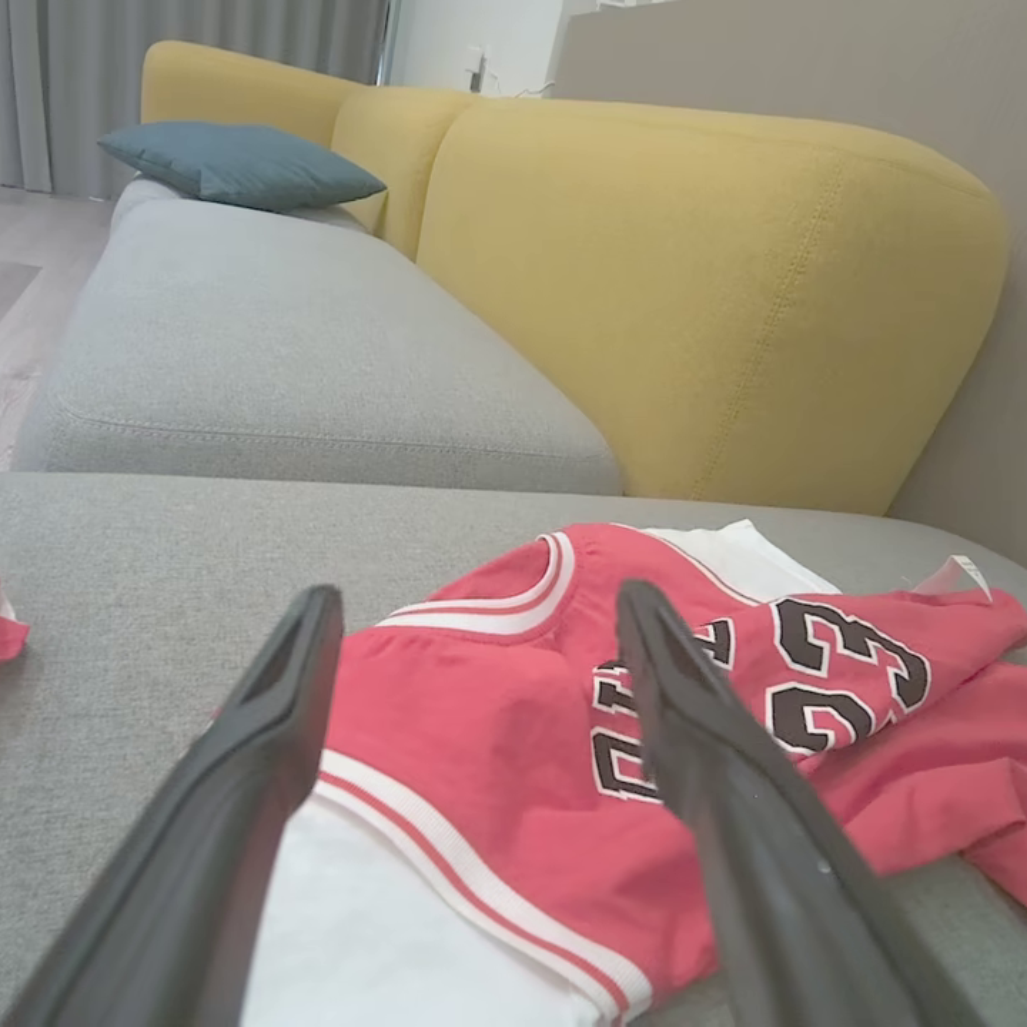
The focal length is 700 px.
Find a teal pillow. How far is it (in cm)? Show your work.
Position in the image: (243, 166)
Edges: (99, 140), (384, 187)
Apparent span = √((384 − 99)² + (187 − 140)²) = 289 px
Real span ≈ 66.1 cm
Distance = focal length × real span ÷ apparent span = 700 × 66.1 ÷ 289 = 160.1 cm
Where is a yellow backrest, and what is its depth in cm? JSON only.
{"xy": [732, 266], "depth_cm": 65.4}
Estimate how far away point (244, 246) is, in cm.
102.4
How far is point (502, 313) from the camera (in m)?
1.114
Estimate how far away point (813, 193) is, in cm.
60.5
